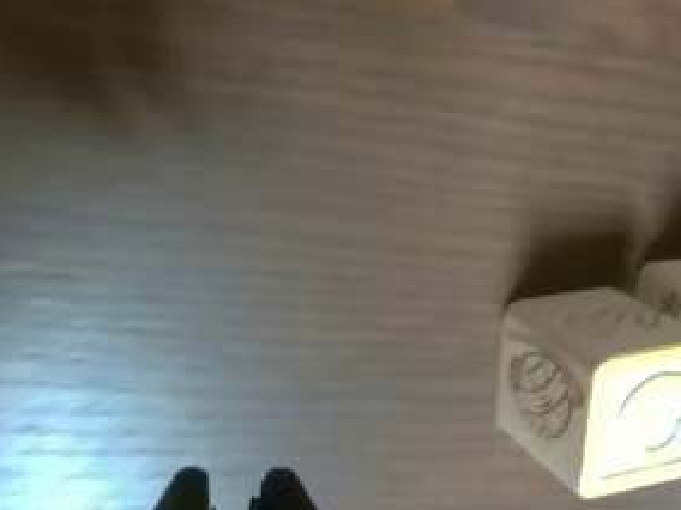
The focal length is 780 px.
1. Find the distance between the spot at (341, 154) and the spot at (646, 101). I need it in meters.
0.070 m
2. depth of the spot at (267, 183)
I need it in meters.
0.147 m
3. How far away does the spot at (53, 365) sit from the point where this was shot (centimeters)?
14.2 cm
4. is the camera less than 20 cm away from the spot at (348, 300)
yes
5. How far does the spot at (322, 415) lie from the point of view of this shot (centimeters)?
16.8 cm
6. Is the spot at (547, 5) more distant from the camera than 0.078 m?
yes
